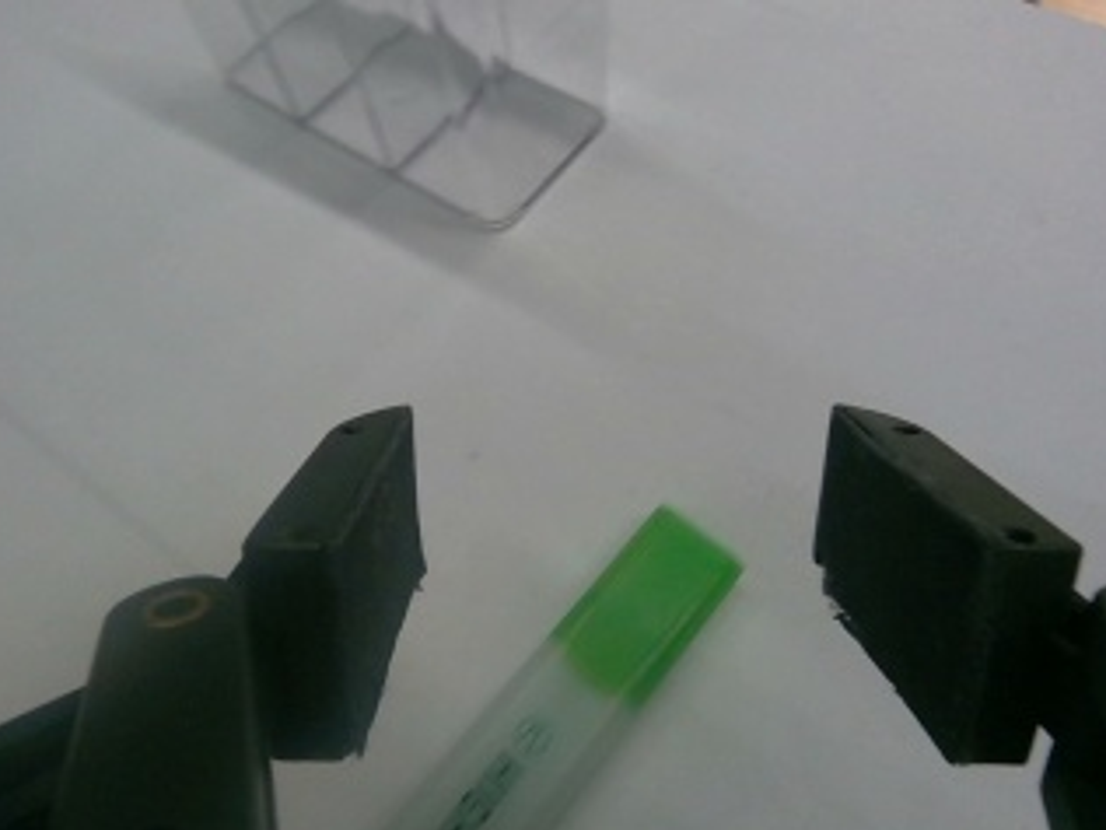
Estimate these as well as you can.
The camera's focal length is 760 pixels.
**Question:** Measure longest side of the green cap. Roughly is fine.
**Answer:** around 4 centimetres

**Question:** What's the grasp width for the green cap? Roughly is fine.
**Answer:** around 2 centimetres

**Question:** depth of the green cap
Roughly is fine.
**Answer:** around 16 centimetres

